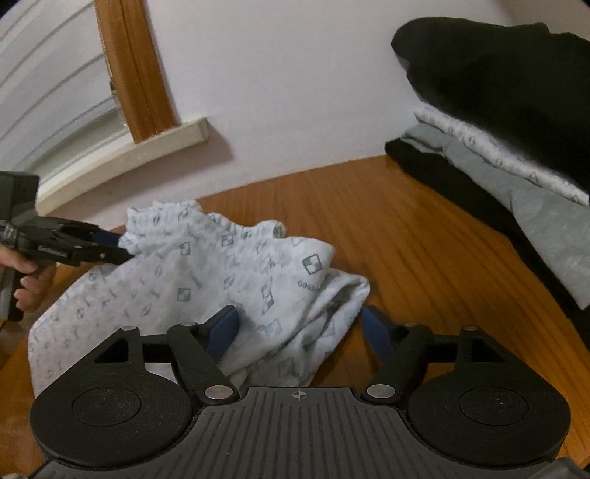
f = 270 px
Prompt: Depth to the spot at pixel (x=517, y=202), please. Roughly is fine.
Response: Close to 0.17 m.

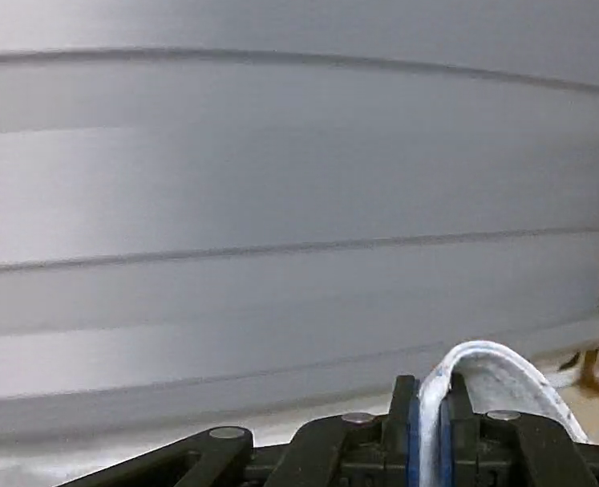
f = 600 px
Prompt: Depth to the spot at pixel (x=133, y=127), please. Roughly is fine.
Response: Close to 0.34 m.

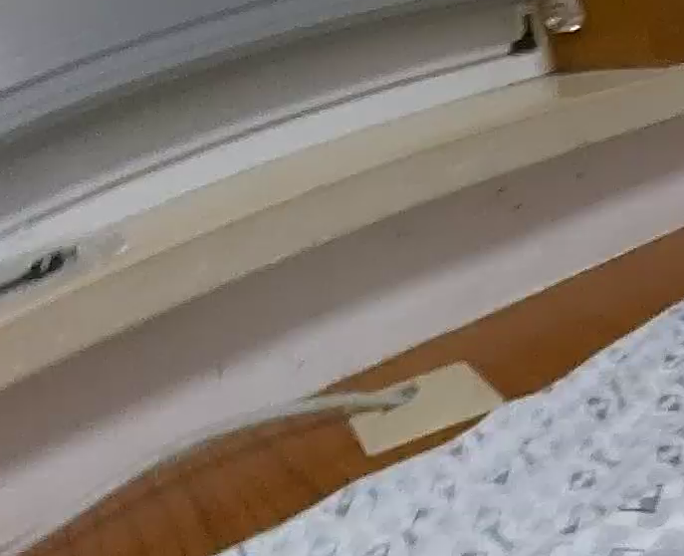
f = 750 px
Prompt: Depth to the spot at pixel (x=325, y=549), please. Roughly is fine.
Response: Close to 0.25 m.

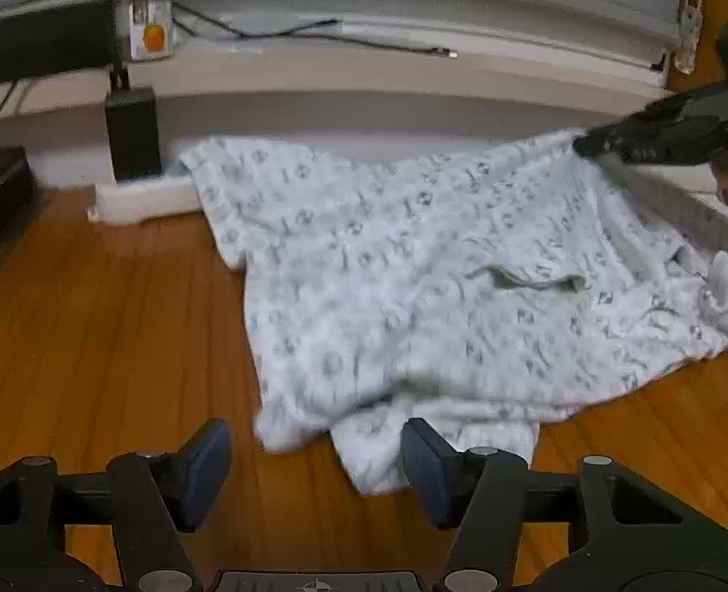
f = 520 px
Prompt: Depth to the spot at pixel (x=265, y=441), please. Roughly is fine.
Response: Close to 0.20 m.

